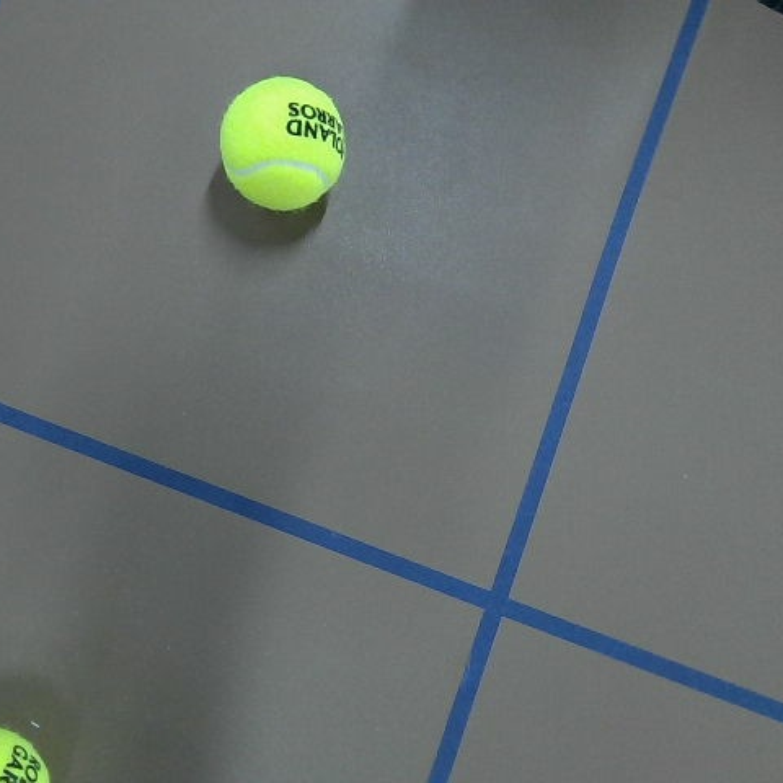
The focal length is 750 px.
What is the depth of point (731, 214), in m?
0.445
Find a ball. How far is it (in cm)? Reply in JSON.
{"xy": [281, 134], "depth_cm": 37.8}
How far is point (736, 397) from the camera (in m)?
0.429
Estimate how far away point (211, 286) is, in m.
0.430
